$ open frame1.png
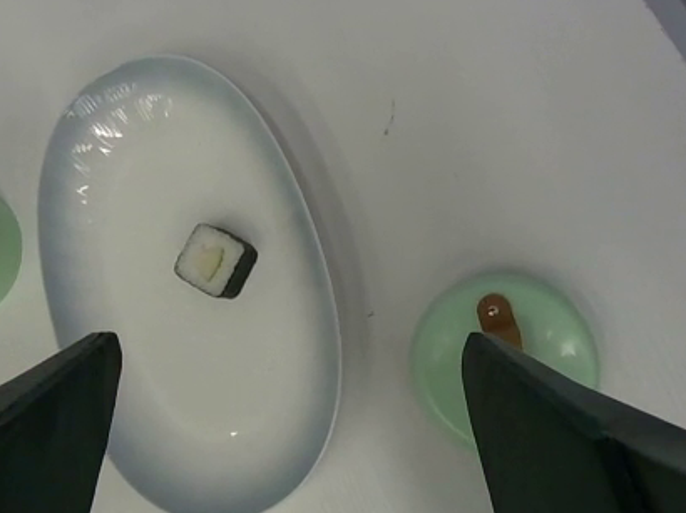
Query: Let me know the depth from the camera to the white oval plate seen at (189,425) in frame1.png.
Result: 17.0 inches from the camera.
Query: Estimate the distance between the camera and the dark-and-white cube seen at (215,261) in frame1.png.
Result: Close to 16.5 inches.
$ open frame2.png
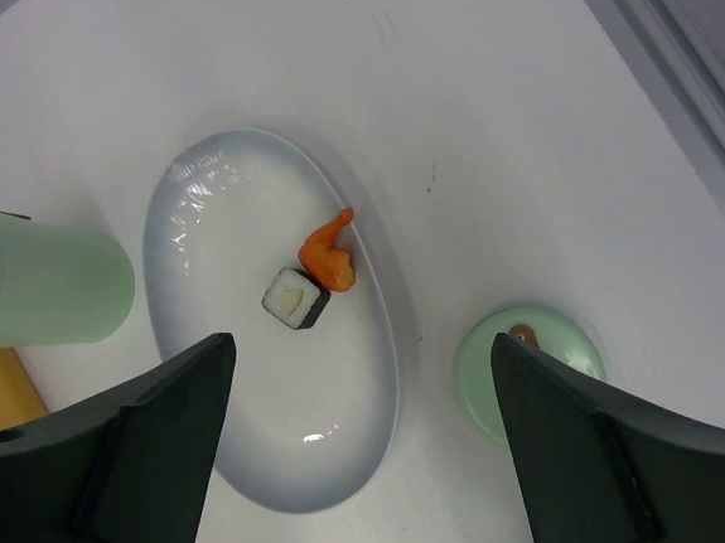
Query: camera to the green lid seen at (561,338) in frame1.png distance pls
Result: Depth: 14.9 inches.
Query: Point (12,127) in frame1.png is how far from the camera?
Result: Estimated at 19.7 inches.
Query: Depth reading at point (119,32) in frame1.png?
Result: I'd estimate 19.3 inches.
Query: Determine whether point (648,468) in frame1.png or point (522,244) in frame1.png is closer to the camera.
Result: I'd say point (648,468) in frame1.png.
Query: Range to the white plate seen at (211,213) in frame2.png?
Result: The depth is 17.2 inches.
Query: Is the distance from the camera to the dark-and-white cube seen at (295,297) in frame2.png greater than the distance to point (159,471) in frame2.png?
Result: Yes
